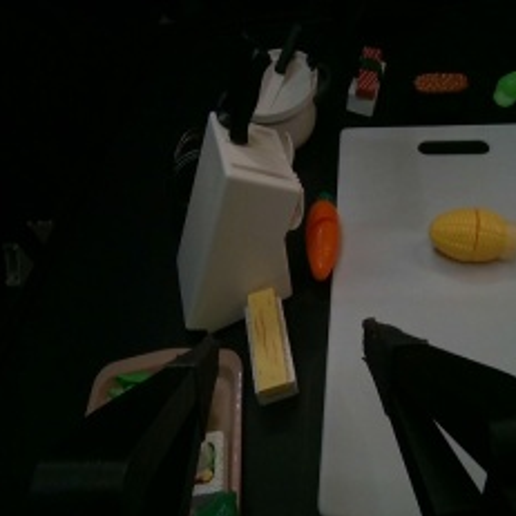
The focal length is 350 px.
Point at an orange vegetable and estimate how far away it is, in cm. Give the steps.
Pixel: (322, 226)
Edges: (307, 237), (338, 237)
Span in pixels = 338 - 307 = 31 px
Physical span ≈ 3.1 cm
Depth = focal length × physical span / span in pixels = 350 × 3.1 / 31 = 35.0 cm
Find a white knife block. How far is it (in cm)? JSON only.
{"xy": [244, 199], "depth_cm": 26.5}
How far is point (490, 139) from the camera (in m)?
0.42
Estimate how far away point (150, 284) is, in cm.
39.1
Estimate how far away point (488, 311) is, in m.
0.32
